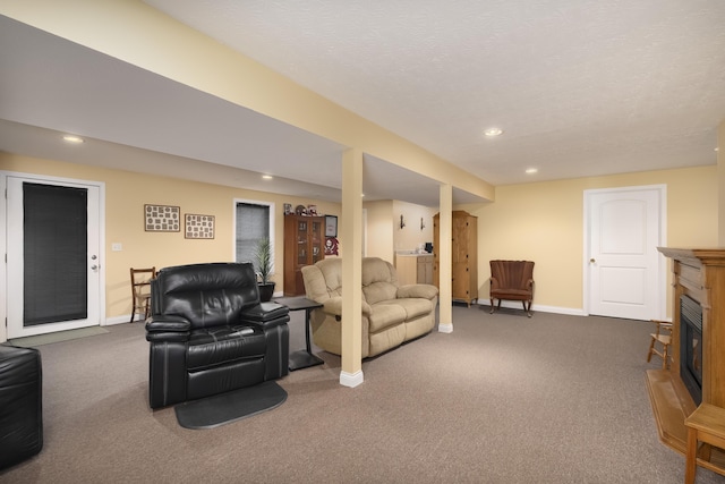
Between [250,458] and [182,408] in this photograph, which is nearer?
[250,458]

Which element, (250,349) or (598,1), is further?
(250,349)

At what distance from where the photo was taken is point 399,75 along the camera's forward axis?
89.7 inches

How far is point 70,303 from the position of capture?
4.73 m

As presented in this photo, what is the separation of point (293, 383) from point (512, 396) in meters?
1.81

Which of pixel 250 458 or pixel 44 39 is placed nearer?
pixel 44 39

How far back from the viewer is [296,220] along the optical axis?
7348mm

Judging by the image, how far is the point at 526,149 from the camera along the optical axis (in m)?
3.99

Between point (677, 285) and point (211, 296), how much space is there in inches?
162

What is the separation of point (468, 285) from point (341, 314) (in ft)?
12.6

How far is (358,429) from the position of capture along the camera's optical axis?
226 centimetres

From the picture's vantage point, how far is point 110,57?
4.98 ft

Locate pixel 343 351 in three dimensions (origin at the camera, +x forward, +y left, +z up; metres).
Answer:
(2.99, 0.16, -0.97)

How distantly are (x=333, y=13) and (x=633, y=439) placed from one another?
10.0ft

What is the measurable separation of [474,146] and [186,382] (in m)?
3.64

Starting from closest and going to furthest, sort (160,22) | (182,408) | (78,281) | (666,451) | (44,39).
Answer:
(44,39)
(160,22)
(666,451)
(182,408)
(78,281)

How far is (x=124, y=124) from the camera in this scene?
2.34m

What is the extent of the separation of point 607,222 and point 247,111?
579 centimetres

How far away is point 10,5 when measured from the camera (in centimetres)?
126

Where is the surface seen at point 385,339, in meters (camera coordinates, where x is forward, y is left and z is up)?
(3.66, -0.25, -1.05)

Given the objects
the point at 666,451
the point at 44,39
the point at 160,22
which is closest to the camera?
the point at 44,39

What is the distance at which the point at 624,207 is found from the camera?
536 centimetres

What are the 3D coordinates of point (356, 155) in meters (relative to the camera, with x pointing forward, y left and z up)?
(2.93, 0.05, 0.74)
